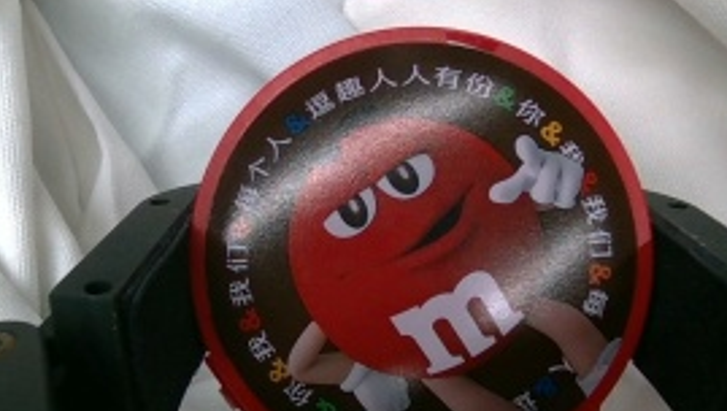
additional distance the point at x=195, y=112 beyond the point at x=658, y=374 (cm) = 8.6
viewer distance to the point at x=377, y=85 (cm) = 7.4
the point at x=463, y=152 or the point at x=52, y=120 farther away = point at x=52, y=120
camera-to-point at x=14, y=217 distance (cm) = 12.8
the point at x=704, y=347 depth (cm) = 7.4
